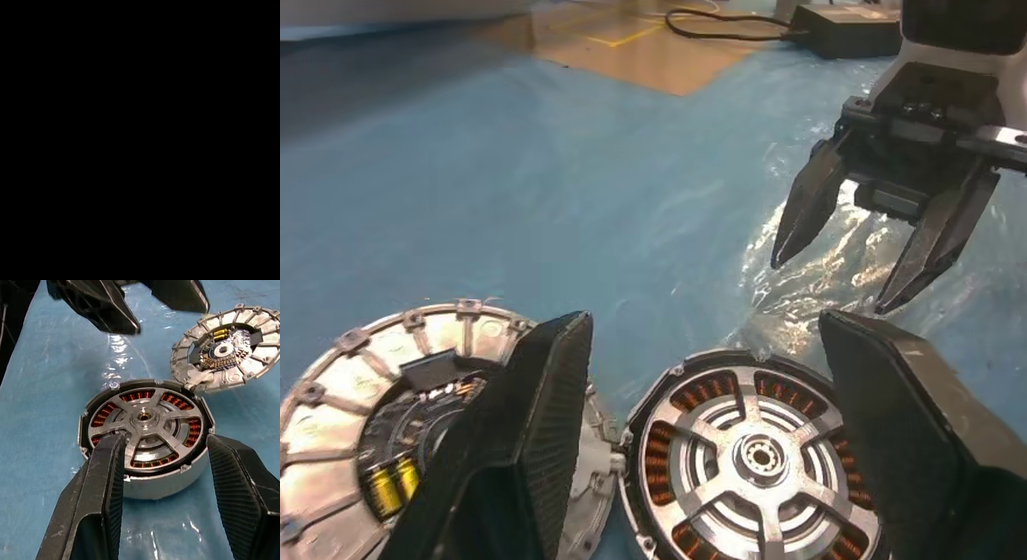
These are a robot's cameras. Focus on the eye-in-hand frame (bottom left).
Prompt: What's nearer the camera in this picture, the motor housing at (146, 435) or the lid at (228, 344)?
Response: motor housing

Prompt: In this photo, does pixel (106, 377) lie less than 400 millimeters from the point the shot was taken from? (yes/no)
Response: Yes

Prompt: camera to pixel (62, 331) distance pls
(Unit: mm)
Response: 352

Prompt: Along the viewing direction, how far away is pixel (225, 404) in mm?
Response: 222

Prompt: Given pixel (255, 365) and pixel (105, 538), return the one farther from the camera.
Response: pixel (255, 365)

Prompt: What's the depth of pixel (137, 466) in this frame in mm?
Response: 149

